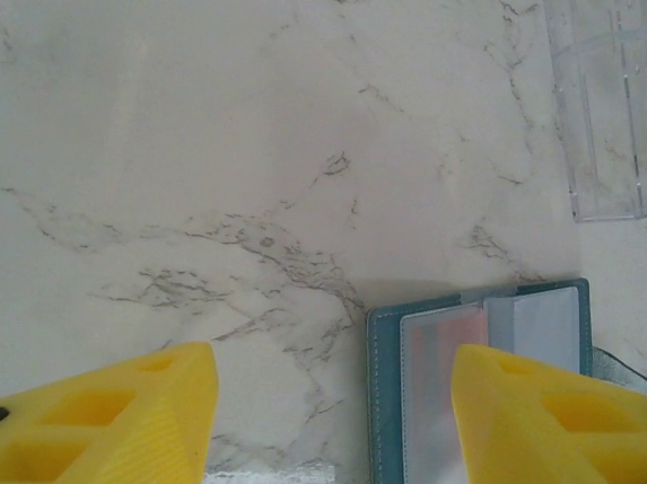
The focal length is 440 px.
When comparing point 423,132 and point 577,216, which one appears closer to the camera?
point 423,132

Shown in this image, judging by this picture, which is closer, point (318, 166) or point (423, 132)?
point (318, 166)

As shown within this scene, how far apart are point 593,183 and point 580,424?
238 millimetres

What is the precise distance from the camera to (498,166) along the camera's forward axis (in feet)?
0.749

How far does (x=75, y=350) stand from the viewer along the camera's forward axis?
0.481 feet

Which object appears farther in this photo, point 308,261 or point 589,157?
point 589,157

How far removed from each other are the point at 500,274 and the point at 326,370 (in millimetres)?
108

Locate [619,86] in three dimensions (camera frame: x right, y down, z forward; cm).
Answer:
(18.9, -10.0, 27.4)

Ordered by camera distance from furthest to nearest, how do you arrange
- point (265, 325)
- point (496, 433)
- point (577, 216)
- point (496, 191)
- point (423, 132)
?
point (577, 216) > point (496, 191) > point (423, 132) > point (265, 325) > point (496, 433)

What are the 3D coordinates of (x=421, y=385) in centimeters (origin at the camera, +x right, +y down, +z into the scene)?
(4.2, 6.1, 18.9)

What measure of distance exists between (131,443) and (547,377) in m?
0.065

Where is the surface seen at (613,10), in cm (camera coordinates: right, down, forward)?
(18.4, -14.7, 27.0)

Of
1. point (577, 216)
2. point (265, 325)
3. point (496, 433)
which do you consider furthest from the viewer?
point (577, 216)

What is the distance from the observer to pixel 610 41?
10.60 inches

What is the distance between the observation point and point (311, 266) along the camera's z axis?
0.600ft

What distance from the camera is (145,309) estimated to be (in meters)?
0.155

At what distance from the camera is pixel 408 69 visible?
0.663 feet

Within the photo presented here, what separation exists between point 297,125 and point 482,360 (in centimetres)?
12.6

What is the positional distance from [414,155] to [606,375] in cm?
18.7

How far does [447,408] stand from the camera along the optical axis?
20.3cm

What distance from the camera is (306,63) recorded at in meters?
0.180

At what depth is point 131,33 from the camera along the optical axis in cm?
15.1

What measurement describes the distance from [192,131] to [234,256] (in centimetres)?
4.9
